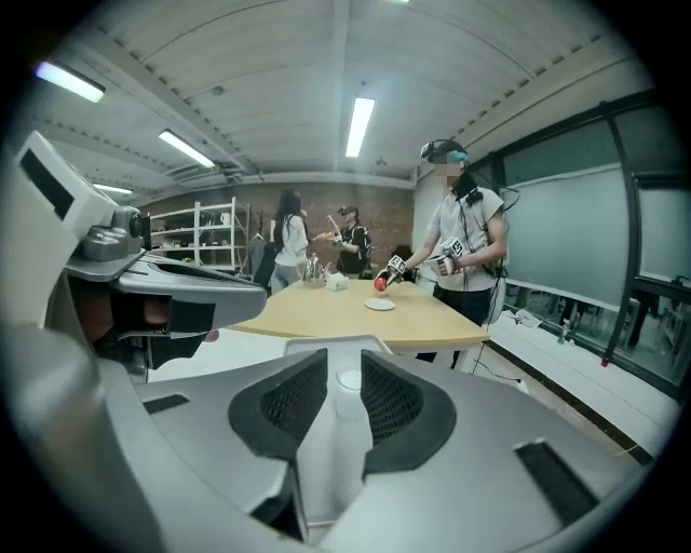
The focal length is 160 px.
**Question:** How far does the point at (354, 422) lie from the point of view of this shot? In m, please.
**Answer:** 0.2 m

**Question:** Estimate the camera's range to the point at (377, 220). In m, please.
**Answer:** 3.5 m

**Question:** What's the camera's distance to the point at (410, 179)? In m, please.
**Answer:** 3.3 m

